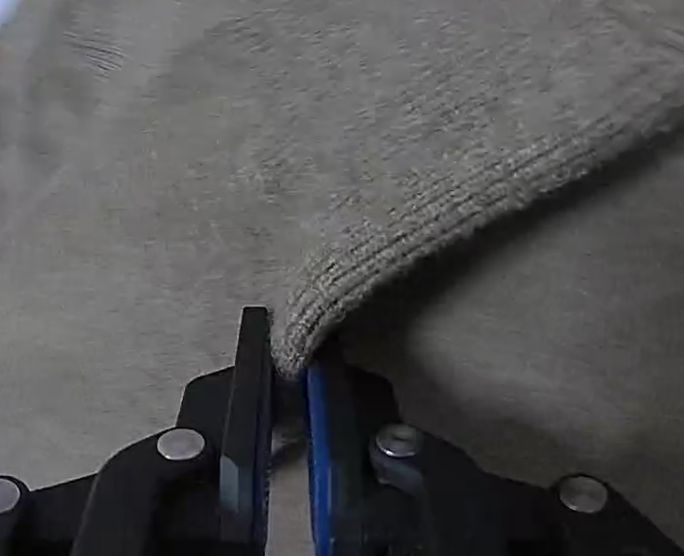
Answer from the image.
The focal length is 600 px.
Find the depth of the spot at pixel (35, 98). In centimeters, please.
18.7 cm
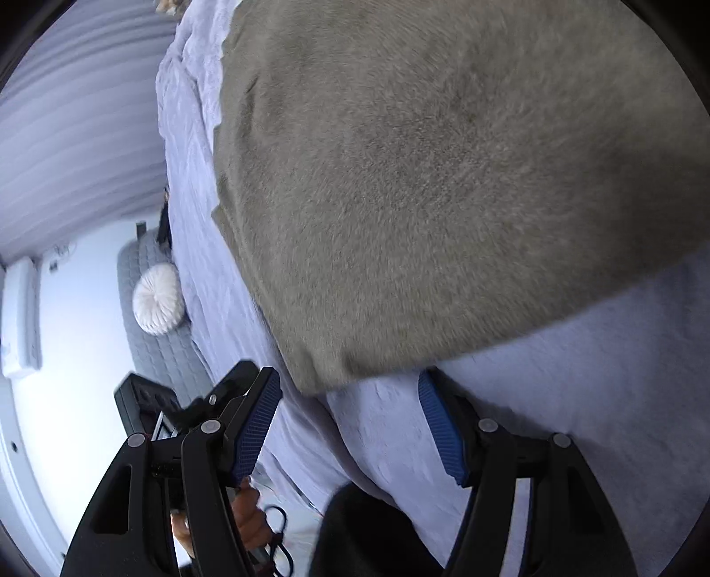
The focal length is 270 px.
Find the depth of the spot at pixel (468, 148). In centimeters, please.
6.7 cm
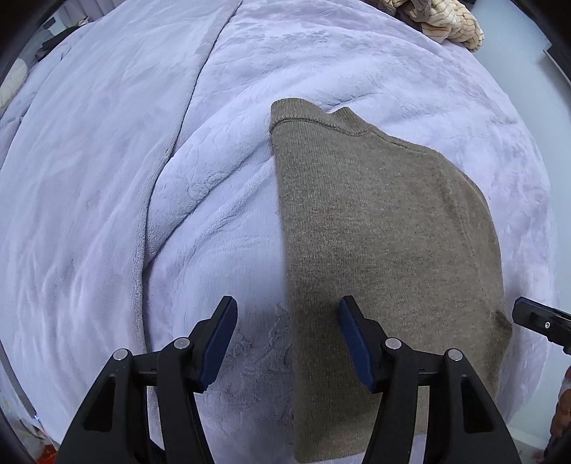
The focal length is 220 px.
Find the depth of the spot at pixel (190, 297). In centimeters, please.
15.9 cm
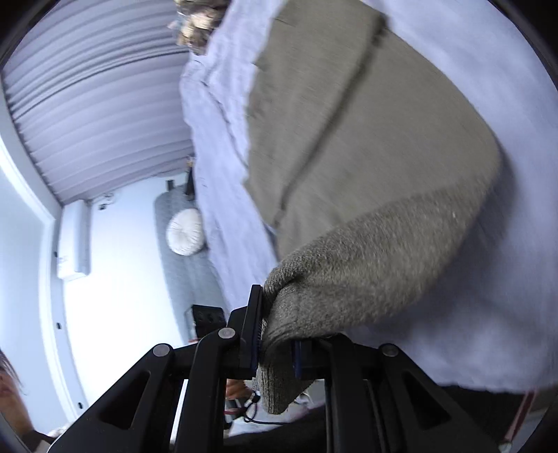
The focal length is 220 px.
Find the depth of the spot at pixel (270, 73). In centimeters, please.
26.9 cm
